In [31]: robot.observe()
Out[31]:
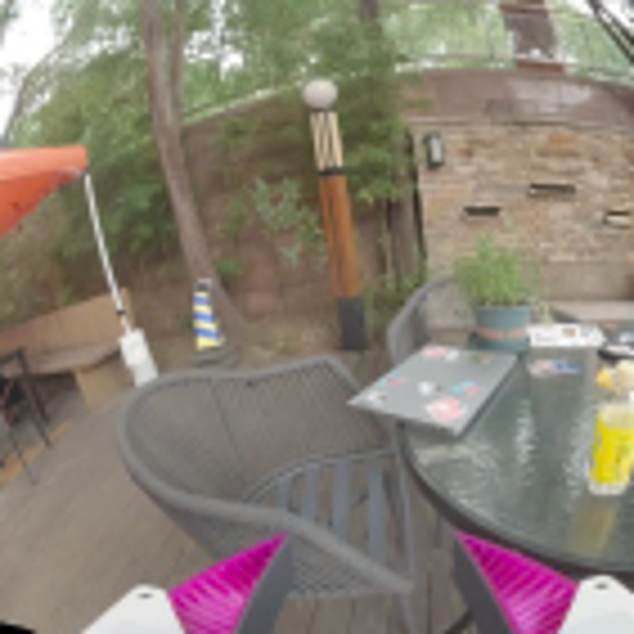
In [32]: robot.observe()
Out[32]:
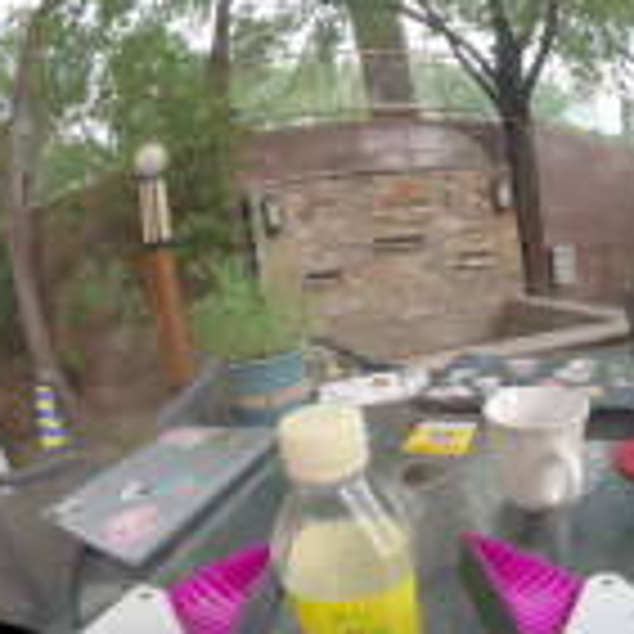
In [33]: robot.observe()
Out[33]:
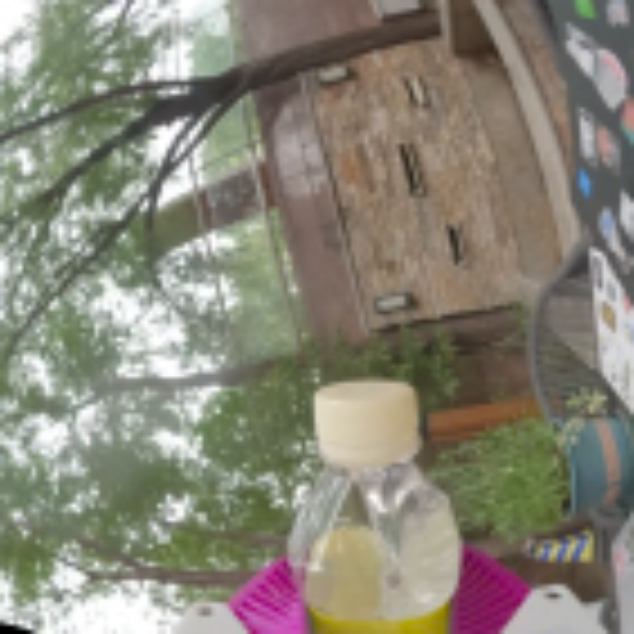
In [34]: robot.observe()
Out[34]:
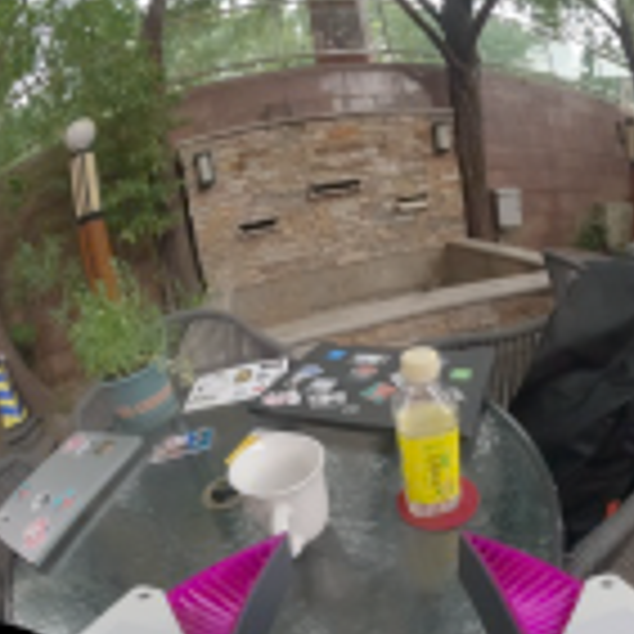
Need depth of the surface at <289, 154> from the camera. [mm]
Around 3445 mm.
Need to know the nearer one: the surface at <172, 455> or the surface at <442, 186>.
The surface at <172, 455>.
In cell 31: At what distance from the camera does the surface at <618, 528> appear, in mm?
Around 298 mm.
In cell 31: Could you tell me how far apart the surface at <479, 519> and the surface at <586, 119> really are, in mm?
Around 3894 mm.
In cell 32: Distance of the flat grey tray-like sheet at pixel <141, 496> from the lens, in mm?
Around 398 mm.
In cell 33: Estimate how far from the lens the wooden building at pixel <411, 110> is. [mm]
Around 2975 mm.
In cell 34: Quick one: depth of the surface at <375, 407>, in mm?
Around 695 mm.
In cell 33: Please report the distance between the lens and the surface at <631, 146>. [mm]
Around 266 mm.
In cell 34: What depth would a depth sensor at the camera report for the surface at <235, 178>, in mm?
Around 3398 mm.
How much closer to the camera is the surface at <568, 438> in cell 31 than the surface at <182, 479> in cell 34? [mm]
123 mm.
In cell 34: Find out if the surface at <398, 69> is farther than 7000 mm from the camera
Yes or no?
No.
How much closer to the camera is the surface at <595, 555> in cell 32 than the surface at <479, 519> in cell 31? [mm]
190 mm.
